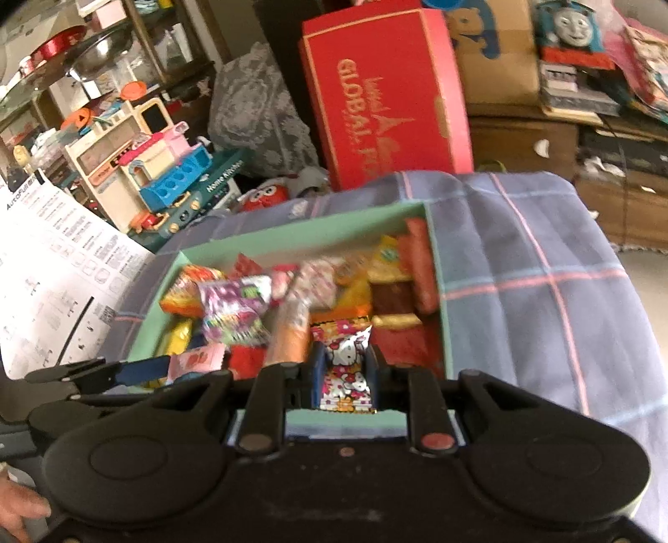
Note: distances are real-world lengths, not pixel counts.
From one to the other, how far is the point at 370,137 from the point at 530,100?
0.410 m

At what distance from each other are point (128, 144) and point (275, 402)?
111.0 cm

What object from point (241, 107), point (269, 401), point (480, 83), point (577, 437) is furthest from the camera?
point (241, 107)

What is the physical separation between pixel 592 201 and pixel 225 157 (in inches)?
48.23

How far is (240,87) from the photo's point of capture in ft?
3.353

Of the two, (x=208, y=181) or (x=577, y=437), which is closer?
(x=577, y=437)

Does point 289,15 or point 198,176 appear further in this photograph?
point 198,176

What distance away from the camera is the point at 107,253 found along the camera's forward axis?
2.024 feet

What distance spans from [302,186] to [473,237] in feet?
2.433

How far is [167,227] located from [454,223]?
803mm

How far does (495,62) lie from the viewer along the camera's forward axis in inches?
20.35

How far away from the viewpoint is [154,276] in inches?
21.31

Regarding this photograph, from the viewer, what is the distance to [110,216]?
80.3 cm

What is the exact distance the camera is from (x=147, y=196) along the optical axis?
2.732 ft

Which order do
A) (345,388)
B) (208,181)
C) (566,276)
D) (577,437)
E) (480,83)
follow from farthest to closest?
1. (208,181)
2. (480,83)
3. (566,276)
4. (345,388)
5. (577,437)

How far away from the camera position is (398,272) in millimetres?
342

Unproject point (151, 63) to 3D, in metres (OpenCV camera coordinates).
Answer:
(-0.806, -0.883, 0.870)

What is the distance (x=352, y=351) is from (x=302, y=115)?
37.31 inches

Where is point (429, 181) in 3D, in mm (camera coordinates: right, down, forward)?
(131, -147, 453)

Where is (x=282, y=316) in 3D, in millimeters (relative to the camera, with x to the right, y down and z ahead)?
(-67, 43, 323)

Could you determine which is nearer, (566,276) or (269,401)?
(269,401)

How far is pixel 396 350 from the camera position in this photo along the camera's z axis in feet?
0.872

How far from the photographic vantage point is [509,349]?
0.253 meters
